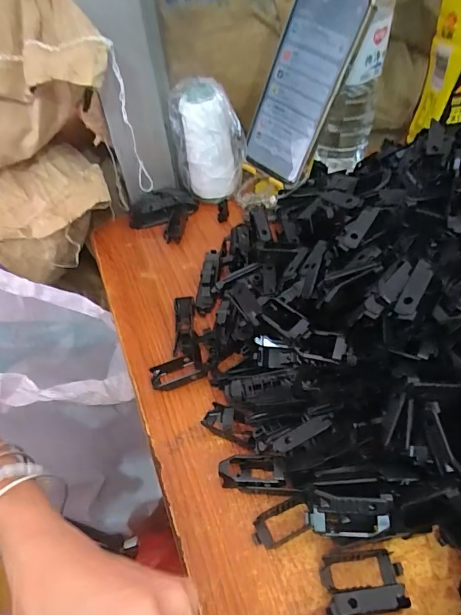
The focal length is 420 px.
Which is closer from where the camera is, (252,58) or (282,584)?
(282,584)

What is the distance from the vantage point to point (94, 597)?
0.161 m

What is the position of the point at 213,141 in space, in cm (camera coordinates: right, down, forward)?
(-1.8, -16.8, 48.3)

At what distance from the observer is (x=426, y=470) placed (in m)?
0.266

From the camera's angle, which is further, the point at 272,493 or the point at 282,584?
the point at 272,493

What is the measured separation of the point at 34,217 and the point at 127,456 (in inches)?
19.00

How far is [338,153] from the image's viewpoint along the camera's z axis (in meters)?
0.542

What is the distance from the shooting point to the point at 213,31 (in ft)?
1.683

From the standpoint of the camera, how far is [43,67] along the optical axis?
0.377m

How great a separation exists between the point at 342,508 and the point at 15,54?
1.503ft

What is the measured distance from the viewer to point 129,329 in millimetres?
408

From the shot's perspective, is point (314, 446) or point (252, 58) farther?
point (252, 58)

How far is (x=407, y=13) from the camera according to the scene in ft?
2.009

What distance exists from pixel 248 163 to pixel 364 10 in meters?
0.165

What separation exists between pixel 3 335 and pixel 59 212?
179mm

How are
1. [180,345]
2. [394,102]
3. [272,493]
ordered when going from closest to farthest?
[272,493] < [180,345] < [394,102]

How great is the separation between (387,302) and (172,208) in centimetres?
30.8

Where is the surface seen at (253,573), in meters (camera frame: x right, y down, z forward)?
(0.015, 0.174, 0.247)

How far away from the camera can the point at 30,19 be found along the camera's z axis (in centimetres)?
40.4

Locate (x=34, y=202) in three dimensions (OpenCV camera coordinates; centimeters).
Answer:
(-22.0, -11.1, 50.4)

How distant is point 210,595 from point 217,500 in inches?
2.40

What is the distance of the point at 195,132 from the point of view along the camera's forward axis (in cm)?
47.5

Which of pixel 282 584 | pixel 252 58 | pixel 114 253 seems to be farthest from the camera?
pixel 252 58
